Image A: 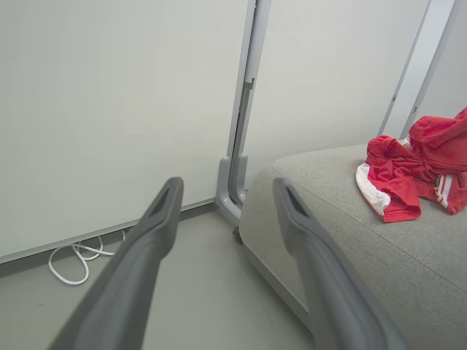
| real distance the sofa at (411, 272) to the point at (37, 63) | 27.9 in |
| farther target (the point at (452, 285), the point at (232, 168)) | the point at (232, 168) |
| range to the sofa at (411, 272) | 12.7 in |
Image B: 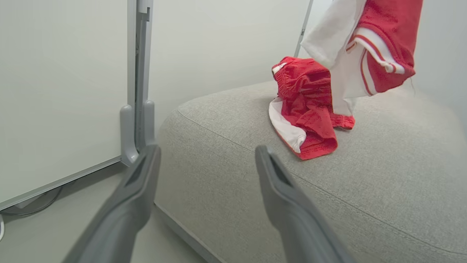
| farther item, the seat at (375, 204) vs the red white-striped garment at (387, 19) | the seat |
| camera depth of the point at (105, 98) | 24.7 in |
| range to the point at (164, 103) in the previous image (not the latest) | 23.7 in |
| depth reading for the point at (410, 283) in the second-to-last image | 12.6 in |
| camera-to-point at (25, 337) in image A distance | 18.3 in |
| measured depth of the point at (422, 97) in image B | 33.8 in |
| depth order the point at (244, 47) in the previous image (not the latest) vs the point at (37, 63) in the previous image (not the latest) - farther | the point at (244, 47) in the previous image (not the latest) |
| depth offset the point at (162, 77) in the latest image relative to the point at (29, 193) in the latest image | 8.6 in |
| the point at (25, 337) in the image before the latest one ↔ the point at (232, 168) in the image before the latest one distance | 26.7 in |
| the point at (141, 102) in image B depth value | 28.8 in |
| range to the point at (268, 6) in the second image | 42.4 in |
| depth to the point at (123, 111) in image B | 27.0 in |
